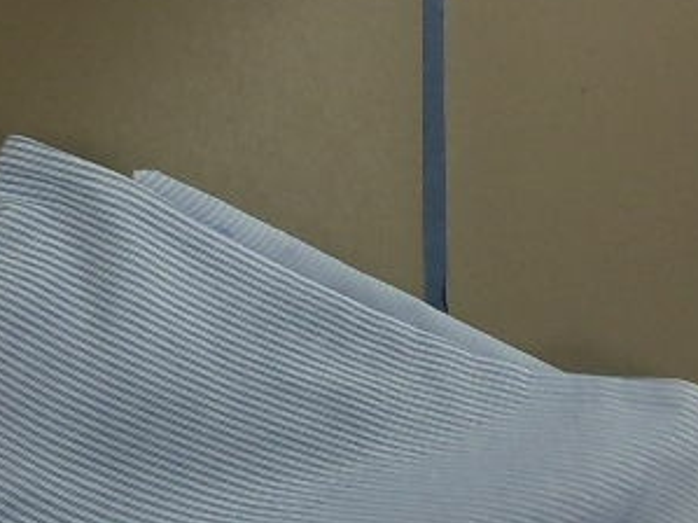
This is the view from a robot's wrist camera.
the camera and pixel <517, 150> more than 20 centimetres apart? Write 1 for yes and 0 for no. 1
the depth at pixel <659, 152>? about 46.6 centimetres
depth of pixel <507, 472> about 36.0 centimetres
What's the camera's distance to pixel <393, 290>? about 37.0 centimetres
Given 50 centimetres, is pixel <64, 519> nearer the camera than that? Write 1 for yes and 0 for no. 1
